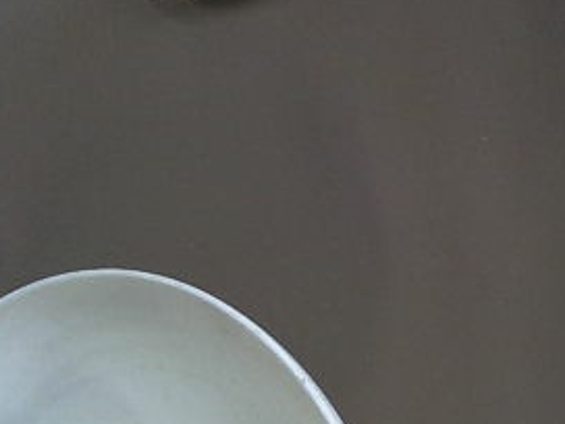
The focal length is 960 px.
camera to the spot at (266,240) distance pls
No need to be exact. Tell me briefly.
It's 17 inches away.
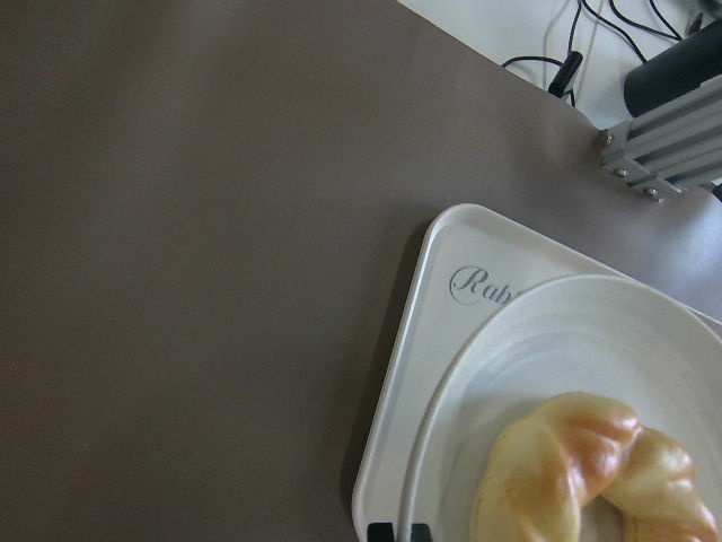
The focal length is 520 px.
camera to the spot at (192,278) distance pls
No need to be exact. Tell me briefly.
It's 11 inches away.
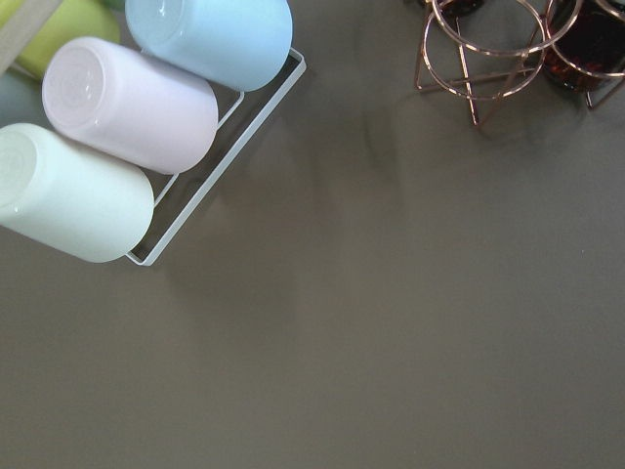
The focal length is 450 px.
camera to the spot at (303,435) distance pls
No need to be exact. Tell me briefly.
It's 14 inches away.
